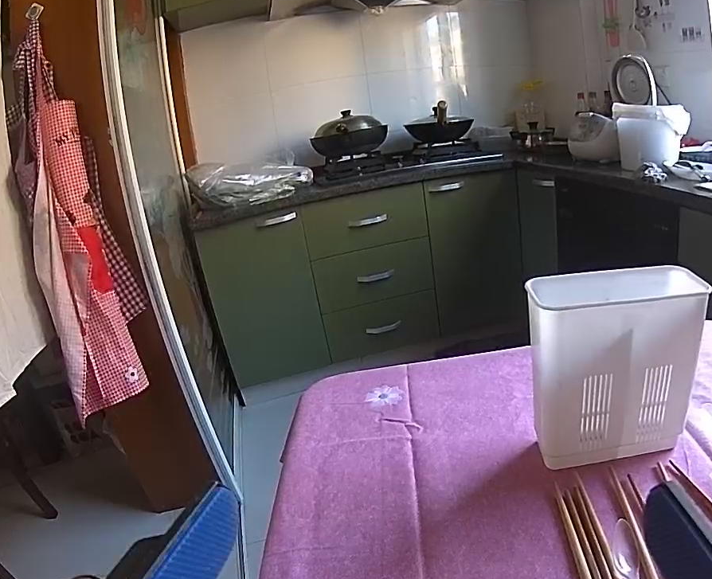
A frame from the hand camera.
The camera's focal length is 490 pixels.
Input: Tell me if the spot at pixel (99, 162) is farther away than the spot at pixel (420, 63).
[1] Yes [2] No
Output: 2
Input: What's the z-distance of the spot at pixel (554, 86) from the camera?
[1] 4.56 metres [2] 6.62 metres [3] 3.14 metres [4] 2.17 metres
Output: 4
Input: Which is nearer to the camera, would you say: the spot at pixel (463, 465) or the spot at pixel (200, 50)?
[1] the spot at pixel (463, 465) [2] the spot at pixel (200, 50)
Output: 1
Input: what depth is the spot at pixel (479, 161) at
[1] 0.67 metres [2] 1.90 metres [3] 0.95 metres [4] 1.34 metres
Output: 2
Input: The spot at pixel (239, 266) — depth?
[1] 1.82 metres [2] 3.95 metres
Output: 1
